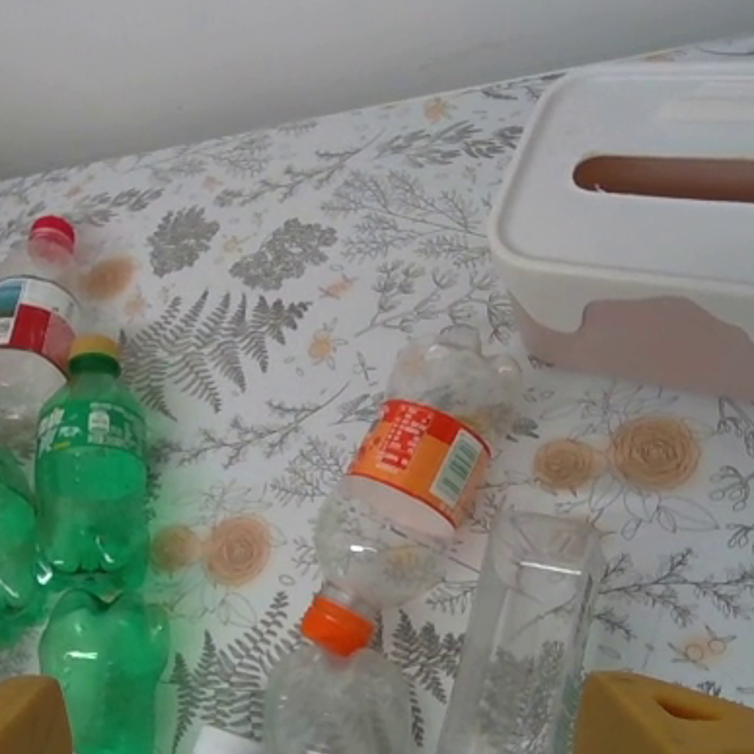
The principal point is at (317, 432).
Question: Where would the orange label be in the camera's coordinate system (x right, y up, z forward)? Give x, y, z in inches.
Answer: (1.8, -0.3, 13.3)

